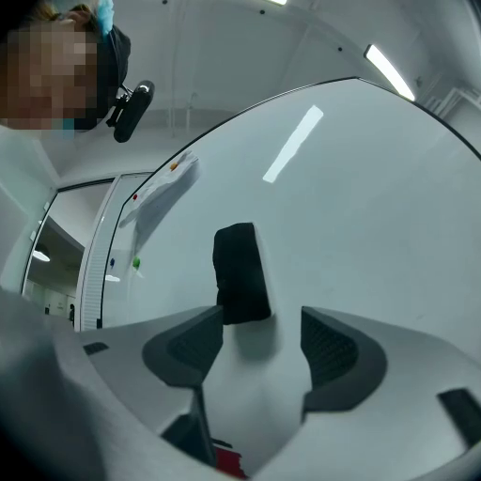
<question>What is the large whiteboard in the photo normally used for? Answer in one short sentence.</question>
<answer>It is normally used for writing and drawing on with dry-erase markers.</answer>
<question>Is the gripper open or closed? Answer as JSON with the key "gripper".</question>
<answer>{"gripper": "open"}</answer>
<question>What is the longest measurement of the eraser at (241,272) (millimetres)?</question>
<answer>about 106 millimetres</answer>
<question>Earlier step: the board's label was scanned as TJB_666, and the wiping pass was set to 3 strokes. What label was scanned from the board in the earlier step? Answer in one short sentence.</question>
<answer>The board's label was scanned as TJB_666.</answer>
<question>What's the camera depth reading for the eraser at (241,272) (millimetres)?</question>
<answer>about 139 millimetres</answer>
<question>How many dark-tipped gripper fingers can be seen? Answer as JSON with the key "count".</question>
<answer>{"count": 2}</answer>
